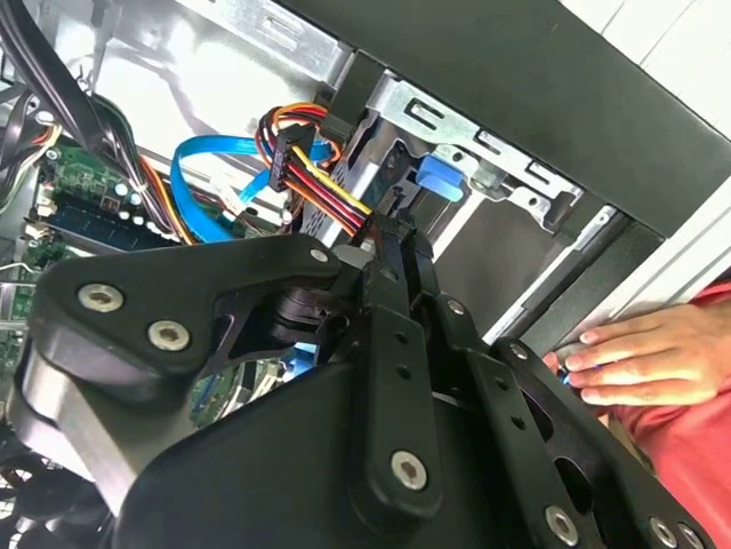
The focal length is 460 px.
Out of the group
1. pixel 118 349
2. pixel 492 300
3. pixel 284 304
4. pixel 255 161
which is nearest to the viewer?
pixel 118 349

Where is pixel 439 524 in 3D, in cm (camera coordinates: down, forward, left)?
(3.6, 6.4, -1.1)

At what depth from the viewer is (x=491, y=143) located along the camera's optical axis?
143 millimetres

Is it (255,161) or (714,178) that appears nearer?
(714,178)

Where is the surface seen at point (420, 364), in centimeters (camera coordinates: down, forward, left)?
(1.7, 8.6, -1.1)

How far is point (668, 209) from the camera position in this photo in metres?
0.157

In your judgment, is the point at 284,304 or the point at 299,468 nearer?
the point at 299,468

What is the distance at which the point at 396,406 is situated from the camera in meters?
0.072

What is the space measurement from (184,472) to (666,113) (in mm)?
160

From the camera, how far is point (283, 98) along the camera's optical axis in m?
0.290

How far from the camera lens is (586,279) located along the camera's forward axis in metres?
0.172

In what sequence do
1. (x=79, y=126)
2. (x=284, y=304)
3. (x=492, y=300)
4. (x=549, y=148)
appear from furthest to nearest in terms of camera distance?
1. (x=492, y=300)
2. (x=79, y=126)
3. (x=549, y=148)
4. (x=284, y=304)

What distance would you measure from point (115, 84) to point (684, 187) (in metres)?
0.302

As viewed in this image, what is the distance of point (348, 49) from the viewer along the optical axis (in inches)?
4.90

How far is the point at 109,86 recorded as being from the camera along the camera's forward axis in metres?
0.276

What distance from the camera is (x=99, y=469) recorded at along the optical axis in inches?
2.53

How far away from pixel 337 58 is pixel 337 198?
0.045 m

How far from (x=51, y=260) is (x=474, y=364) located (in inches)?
13.12

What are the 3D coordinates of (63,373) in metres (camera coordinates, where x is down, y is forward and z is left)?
(0.015, 0.065, 0.044)

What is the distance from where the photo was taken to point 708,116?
0.327 metres

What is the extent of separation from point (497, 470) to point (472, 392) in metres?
0.019

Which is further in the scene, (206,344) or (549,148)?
(549,148)

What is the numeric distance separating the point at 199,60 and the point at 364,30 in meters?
0.196
